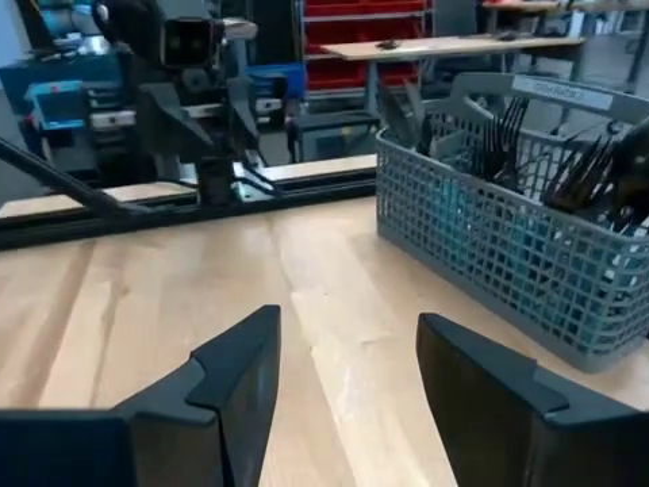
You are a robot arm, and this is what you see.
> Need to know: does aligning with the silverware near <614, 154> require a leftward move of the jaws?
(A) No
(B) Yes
A
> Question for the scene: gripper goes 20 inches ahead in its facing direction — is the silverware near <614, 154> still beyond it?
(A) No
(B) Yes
A
